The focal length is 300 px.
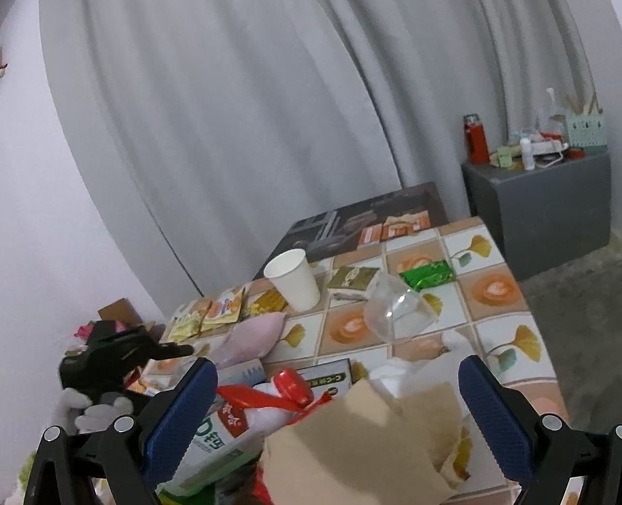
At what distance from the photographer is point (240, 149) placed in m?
1.173

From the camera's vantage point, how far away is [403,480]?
0.510 ft

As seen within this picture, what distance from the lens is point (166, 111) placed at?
3.701 feet

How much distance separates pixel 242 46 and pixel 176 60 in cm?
31.5

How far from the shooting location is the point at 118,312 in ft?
4.144

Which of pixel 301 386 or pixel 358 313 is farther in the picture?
pixel 358 313

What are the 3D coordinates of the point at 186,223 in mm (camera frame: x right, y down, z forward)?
(-609, -151, 1370)

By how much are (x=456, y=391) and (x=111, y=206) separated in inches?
56.83

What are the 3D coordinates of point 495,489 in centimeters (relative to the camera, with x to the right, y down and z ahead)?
(14.0, 18.1, 14.1)

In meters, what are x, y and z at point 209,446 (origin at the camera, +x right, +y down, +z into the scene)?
(-0.101, 0.177, 0.225)

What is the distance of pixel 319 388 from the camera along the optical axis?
0.959 ft

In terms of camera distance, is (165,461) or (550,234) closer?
(165,461)

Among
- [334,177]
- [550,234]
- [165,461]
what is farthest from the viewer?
[334,177]

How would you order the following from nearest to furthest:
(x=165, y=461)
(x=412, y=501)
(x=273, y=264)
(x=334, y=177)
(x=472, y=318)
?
(x=165, y=461) < (x=412, y=501) < (x=472, y=318) < (x=273, y=264) < (x=334, y=177)

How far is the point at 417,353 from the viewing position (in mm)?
312

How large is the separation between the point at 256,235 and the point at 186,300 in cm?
50.3

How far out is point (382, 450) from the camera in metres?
0.174

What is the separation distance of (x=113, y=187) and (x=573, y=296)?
1924mm

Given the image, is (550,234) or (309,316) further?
(550,234)

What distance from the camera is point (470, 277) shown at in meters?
0.377

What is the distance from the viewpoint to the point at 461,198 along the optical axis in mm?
1052

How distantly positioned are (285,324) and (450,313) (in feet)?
0.871

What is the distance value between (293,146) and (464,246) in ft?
2.886
